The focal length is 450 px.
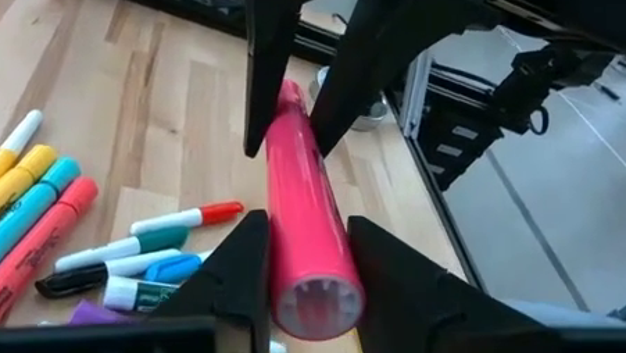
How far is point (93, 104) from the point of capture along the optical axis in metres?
0.358

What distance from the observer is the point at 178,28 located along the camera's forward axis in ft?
1.636

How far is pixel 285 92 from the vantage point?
165 millimetres

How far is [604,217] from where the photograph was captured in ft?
9.146

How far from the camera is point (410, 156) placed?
54.4 centimetres

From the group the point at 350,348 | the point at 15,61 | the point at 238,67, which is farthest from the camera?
the point at 238,67

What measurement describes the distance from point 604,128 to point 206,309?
15.523 ft

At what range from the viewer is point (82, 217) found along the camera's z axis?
286 mm

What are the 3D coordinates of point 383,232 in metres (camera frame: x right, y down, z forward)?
(0.015, 0.012, 0.098)

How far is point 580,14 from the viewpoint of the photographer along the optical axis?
5.49 inches

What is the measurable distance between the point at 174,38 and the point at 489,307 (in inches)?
18.99

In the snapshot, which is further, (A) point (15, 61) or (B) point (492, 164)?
(B) point (492, 164)

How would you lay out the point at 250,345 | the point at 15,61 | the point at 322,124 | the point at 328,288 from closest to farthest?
the point at 250,345
the point at 328,288
the point at 322,124
the point at 15,61

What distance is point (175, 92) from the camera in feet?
1.379

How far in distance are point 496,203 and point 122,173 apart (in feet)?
7.360

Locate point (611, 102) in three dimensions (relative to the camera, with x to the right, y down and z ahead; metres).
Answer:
(3.052, -0.770, 4.829)

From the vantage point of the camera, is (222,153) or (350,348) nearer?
(350,348)

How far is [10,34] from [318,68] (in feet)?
1.153

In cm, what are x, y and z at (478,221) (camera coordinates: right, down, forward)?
(74.0, 20.1, 211.2)

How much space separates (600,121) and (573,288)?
2.660 metres

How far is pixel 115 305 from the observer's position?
0.248m

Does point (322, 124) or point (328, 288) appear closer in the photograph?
point (328, 288)
